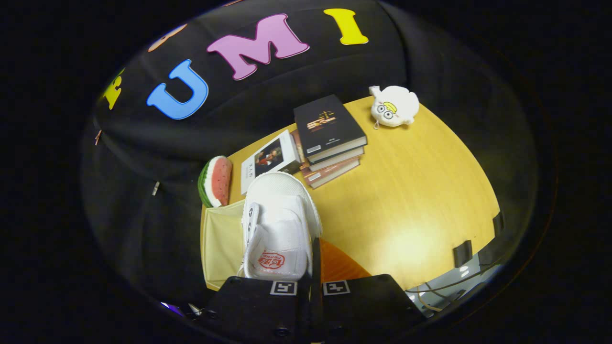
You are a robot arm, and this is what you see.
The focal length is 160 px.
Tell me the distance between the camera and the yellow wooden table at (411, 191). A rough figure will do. It's roughly 37 centimeters from the lens.
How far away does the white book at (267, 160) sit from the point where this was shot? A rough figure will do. Roughly 54 centimeters from the viewpoint.
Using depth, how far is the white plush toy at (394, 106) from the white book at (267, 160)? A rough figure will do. It comes to 49 centimeters.
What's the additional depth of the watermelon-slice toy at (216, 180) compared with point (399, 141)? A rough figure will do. Something like 11 centimeters.
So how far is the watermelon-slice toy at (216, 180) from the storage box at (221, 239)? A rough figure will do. Best guess: 30 centimeters.
